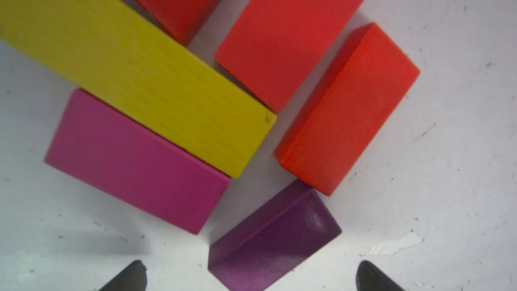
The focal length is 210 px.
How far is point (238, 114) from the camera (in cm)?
7.6
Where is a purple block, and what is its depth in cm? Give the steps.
Location: (293, 225)
Endpoints: (220, 280), (322, 203)
Size in pixels = √((322 − 220)² + (280 − 203)²) = 128 px
Physical size ≈ 5.6 cm
Distance = focal length × physical size ÷ size in pixels = 210 × 5.6 ÷ 128 = 9.2 cm
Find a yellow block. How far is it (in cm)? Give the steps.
Location: (52, 13)
Endpoints: (104, 101), (151, 23)
Size in pixels = √((151 − 104)² + (101 − 23)²) = 91 px
Physical size ≈ 2.8 cm
Distance = focal length × physical size ÷ size in pixels = 210 × 2.8 ÷ 91 = 6.5 cm
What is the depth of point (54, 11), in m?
0.061
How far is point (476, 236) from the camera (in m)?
0.133
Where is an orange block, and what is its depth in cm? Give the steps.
Location: (370, 76)
Endpoints: (317, 86), (378, 130)
Size in pixels = √((378 − 317)² + (130 − 86)²) = 75 px
Physical size ≈ 3.0 cm
Distance = focal length × physical size ÷ size in pixels = 210 × 3.0 ÷ 75 = 8.4 cm
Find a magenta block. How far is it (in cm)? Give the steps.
Location: (104, 150)
Endpoints: (120, 198), (154, 133)
Size in pixels = √((154 − 120)² + (198 − 133)²) = 73 px
Physical size ≈ 2.7 cm
Distance = focal length × physical size ÷ size in pixels = 210 × 2.7 ÷ 73 = 7.8 cm
